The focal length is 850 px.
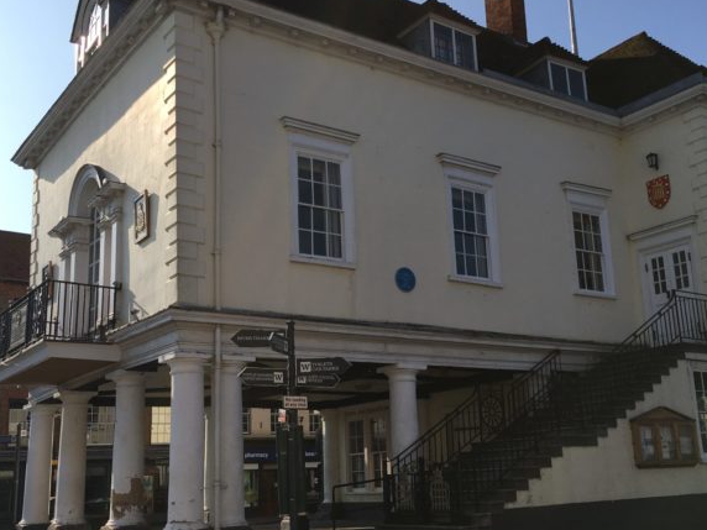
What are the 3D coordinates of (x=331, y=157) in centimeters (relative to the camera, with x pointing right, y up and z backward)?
(-39, 197, -1559)

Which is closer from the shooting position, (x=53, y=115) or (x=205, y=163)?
(x=205, y=163)

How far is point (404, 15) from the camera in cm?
2128

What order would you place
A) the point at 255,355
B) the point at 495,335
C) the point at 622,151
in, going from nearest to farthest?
the point at 255,355 → the point at 495,335 → the point at 622,151

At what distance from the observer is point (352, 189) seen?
15629mm

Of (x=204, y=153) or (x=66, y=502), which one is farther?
(x=66, y=502)

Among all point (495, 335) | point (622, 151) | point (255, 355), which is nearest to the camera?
point (255, 355)

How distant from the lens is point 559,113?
19.2 m

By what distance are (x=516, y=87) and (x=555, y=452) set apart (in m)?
8.11

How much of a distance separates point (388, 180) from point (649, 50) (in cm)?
1150

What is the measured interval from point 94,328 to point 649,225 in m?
12.4

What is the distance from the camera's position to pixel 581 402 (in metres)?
15.6

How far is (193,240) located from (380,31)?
26.1 feet

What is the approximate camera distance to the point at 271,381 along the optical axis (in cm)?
972

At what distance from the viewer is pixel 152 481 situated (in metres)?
35.1

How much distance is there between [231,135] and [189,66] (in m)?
1.31

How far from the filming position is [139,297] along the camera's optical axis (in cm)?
1471

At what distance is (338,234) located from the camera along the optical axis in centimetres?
1541

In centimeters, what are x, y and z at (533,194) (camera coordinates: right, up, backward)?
(390, 153, -1831)

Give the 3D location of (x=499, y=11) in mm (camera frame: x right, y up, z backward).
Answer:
(4597, 7943, -26633)

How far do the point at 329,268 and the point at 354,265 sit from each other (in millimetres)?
510

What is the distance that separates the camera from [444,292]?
16.3m

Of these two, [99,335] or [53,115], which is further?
[53,115]
